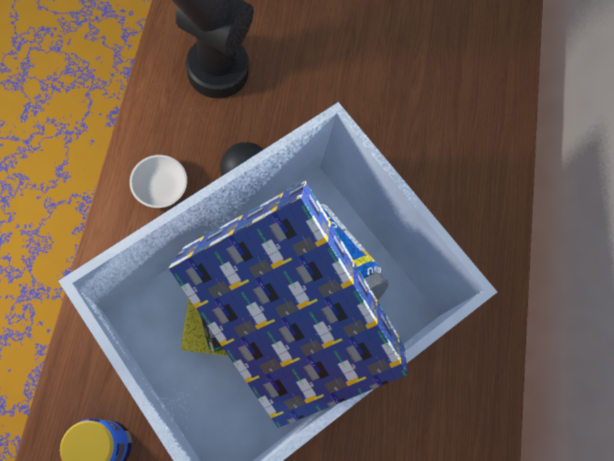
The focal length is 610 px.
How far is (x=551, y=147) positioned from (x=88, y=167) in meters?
1.077

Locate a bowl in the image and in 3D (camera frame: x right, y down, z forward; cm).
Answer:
[158, 181], at (-21.9, -7.2, 89.7)

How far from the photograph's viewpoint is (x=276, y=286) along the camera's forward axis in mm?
622

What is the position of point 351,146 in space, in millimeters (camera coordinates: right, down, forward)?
(57, -108, 798)

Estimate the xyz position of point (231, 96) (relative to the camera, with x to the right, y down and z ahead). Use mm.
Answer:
(-118, -210, 959)

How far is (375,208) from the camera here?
2.774 ft

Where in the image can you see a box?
(291, 307)

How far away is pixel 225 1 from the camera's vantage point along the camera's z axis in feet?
2.547

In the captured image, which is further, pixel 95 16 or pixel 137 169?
pixel 95 16

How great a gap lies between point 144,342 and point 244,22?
45.7 centimetres

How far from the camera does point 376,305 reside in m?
0.666

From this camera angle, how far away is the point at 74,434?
66.2 cm

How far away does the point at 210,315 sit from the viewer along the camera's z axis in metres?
0.640

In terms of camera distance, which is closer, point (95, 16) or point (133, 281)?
point (133, 281)

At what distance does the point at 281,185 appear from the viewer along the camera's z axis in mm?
881

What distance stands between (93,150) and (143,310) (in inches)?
33.21

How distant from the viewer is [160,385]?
2.653 feet

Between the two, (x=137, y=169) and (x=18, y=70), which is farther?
(x=18, y=70)

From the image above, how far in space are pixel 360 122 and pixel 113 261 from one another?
1.497ft
